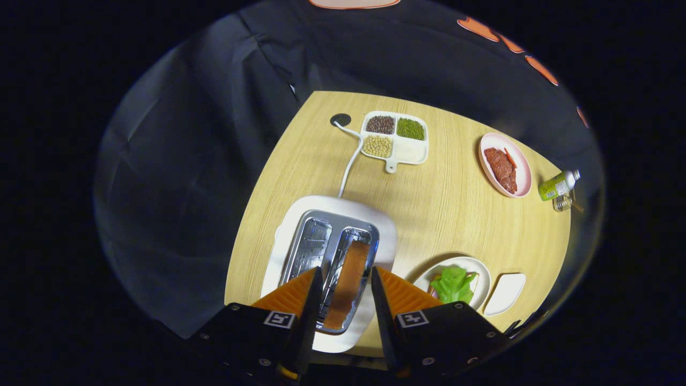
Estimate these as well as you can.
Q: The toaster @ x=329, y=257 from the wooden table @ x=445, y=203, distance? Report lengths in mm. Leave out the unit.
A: 286
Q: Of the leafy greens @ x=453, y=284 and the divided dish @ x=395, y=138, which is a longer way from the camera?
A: divided dish
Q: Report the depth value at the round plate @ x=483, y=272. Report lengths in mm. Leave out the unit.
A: 255
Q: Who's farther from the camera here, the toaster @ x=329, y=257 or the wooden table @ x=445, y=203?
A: wooden table
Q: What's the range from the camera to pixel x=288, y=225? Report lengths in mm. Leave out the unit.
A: 186
